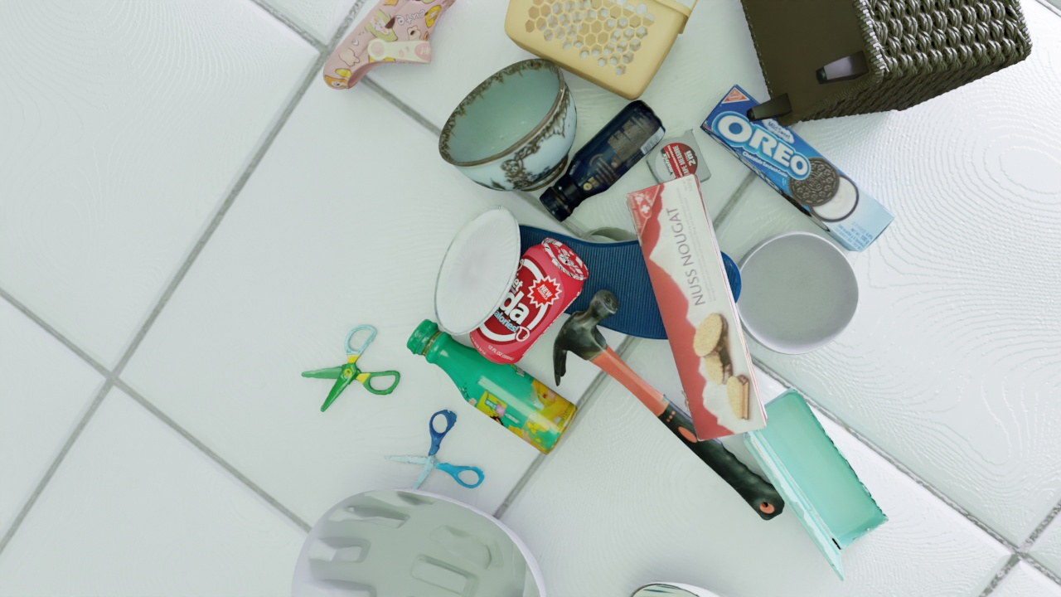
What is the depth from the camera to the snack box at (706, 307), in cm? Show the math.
Edges: (661, 182), (736, 434)
Real size across the line of sight: about 27.5 cm
Size in the image = sqrt((736 - 661)^2 + (434 - 182)^2) = 263 px
Focal length: about 760 px
Distance from the camera = focal length * real size / size in the image = 760 * 27.5 / 263 = 79.5 cm
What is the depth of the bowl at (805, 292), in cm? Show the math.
Edges: (796, 231), (796, 354)
Real size across the line of sight: about 13.7 cm
Size in the image = 354 - 231 = 123 px
Distance from the camera = focal length * real size / size in the image = 760 * 13.7 / 123 = 84.7 cm
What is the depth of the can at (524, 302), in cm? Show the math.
Edges: (572, 249), (480, 354)
Real size across the line of sight: about 15.5 cm
Size in the image = sqrt((572 - 480)^2 + (354 - 249)^2) = 140 px
Distance from the camera = focal length * real size / size in the image = 760 * 15.5 / 140 = 84.1 cm
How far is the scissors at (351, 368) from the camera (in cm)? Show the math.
Edges: (321, 411), (398, 371)
Real size across the line of sight: about 10.7 cm
Size in the image = sqrt((398 - 321)^2 + (411 - 371)^2) = 87 px
Distance from the camera = focal length * real size / size in the image = 760 * 10.7 / 87 = 93.5 cm
